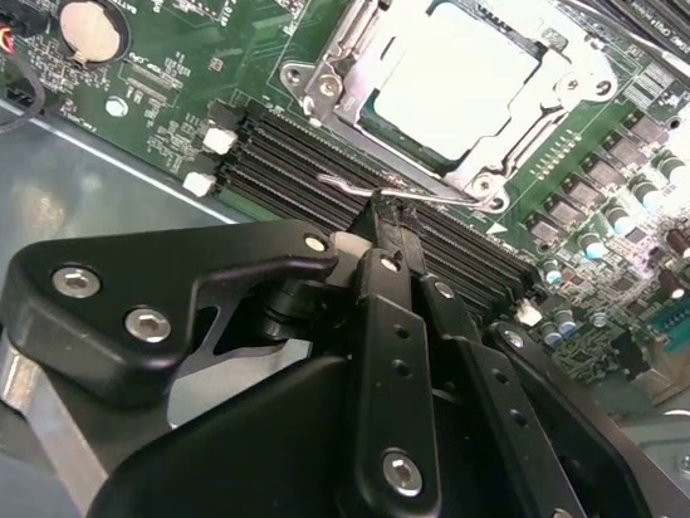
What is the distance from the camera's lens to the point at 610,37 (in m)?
0.162

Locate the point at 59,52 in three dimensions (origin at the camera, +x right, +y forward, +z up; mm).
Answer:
(-103, 178, 74)

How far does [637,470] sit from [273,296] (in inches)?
2.99

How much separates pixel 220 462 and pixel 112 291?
0.030 meters

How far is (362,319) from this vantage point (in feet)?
0.303

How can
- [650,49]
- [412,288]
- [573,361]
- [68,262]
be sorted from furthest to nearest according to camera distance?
[573,361], [650,49], [412,288], [68,262]

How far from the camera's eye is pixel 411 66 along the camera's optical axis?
165 mm

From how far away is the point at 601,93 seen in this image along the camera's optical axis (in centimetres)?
17.4

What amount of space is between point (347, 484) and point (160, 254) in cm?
4.8

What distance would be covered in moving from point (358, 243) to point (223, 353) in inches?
1.93

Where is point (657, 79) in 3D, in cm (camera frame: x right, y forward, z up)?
(10.8, 17.0, 6.2)

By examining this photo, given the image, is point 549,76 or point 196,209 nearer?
point 549,76

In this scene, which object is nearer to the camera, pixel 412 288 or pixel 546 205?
pixel 412 288

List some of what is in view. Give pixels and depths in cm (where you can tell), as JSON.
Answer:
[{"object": "cpu cover", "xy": [543, 69], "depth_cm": 16.4}, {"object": "thin wire lever", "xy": [406, 194]}]

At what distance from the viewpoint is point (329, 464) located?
67 mm

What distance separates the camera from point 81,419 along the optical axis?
2.55 inches

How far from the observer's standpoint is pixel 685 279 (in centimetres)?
21.4

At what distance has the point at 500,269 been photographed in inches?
8.60
